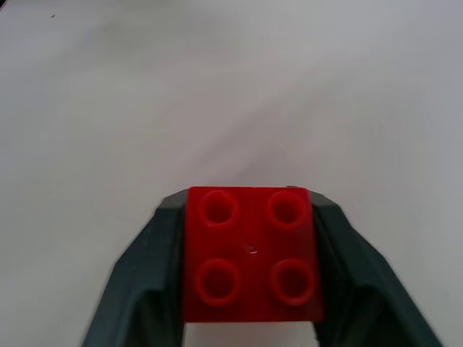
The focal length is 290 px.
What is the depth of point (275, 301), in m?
0.06
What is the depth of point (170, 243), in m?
0.06
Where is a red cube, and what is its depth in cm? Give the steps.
Position in the image: (251, 264)
Edges: (253, 187), (253, 321)
Size in the image = 321 - 187 = 134 px
Actual size ~ 3.1 cm
Distance from the camera = focal length * actual size / size in the image = 290 * 3.1 / 134 = 6.7 cm
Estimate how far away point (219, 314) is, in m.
0.06
